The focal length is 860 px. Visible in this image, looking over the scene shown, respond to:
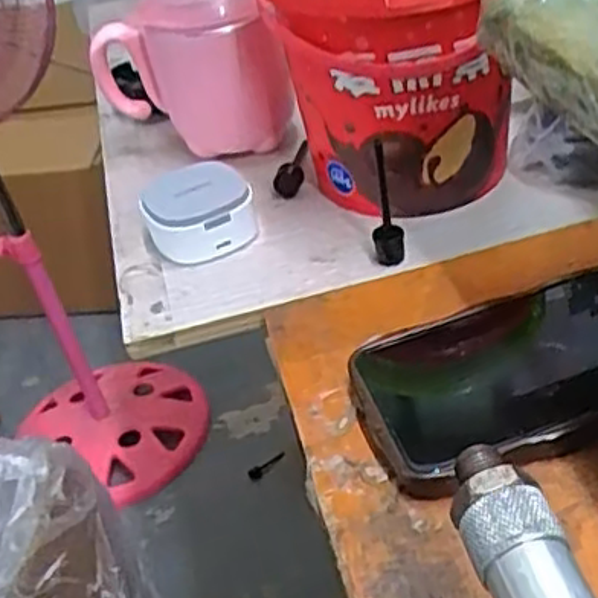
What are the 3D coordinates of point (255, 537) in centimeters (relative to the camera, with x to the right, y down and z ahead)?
(-5.9, 32.7, 118.2)

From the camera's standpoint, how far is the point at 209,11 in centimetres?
45.9

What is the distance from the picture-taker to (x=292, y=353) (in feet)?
1.230

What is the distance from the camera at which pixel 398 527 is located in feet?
0.968

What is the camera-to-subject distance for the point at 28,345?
1.630m

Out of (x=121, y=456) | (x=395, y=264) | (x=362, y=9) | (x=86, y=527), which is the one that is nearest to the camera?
(x=362, y=9)

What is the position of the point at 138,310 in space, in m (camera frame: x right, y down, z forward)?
(-0.077, 0.006, 0.427)

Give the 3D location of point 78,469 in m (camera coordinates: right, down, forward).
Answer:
(-0.176, 0.137, 0.714)

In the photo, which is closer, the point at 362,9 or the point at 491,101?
the point at 362,9

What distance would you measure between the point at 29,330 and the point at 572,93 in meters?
1.526

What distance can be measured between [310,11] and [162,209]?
0.123 metres

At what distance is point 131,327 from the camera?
1.356 feet

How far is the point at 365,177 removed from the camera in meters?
0.447

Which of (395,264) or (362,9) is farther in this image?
(395,264)

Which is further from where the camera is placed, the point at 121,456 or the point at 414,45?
the point at 121,456

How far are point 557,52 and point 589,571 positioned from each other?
0.546 feet

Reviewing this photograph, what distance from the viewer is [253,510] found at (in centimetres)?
122.2

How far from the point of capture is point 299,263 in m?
0.432

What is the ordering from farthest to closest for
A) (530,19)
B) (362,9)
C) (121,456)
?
(121,456) > (362,9) > (530,19)

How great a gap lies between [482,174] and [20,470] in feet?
1.470

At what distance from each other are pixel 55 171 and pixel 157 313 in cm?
107.5

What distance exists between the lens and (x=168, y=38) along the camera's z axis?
472mm

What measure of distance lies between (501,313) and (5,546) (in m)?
0.398
